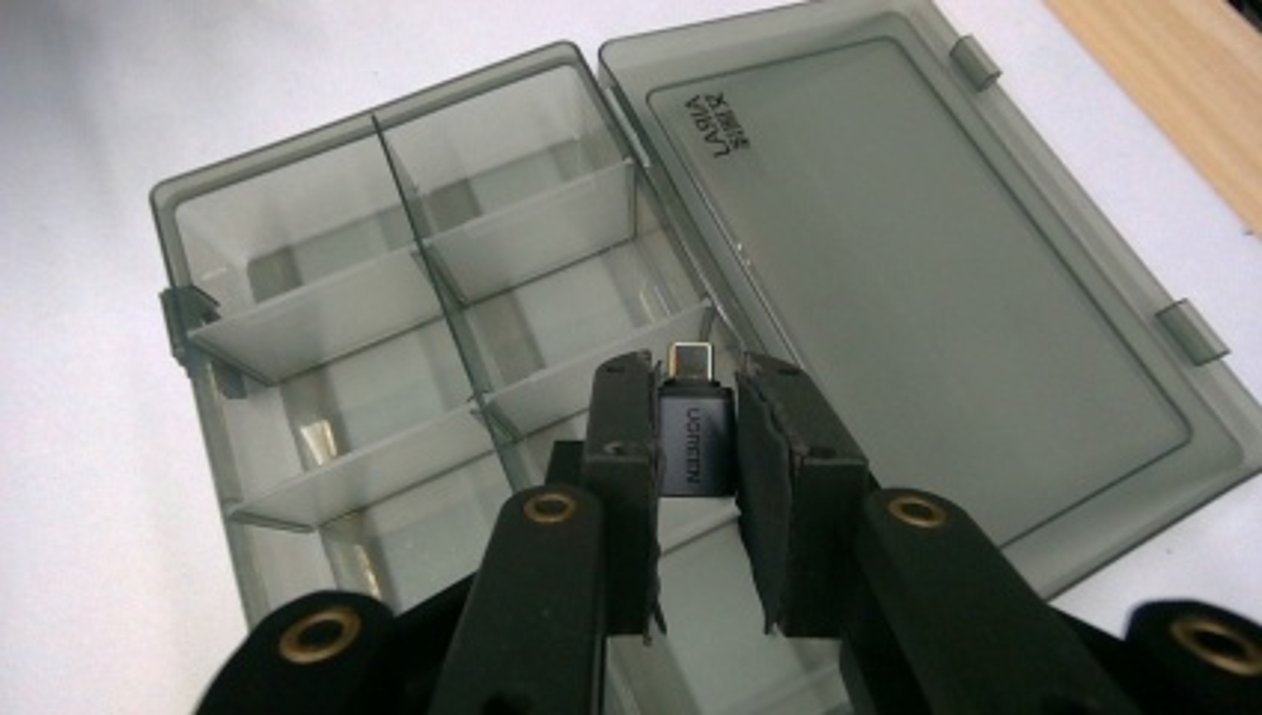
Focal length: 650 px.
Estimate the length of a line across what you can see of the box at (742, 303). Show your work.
True span: about 29.8 cm
Edge pixels: (168, 321), (1162, 291)
Span in pixels = sqrt((1162 - 168)^2 + (321 - 291)^2) = 994 px
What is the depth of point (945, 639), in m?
0.050
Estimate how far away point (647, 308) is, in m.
0.212
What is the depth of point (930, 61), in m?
0.242
